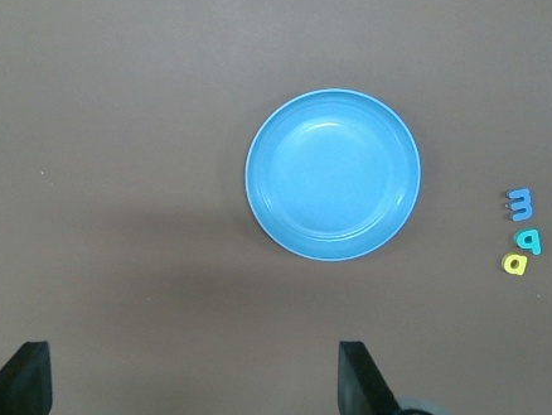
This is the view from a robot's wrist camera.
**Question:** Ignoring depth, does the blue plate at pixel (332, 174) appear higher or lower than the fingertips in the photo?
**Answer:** higher

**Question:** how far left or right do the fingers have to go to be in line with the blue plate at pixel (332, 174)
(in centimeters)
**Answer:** right by 13.1

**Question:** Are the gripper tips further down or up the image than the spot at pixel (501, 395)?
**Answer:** up

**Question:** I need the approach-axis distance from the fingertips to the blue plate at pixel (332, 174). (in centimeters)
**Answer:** 40.6

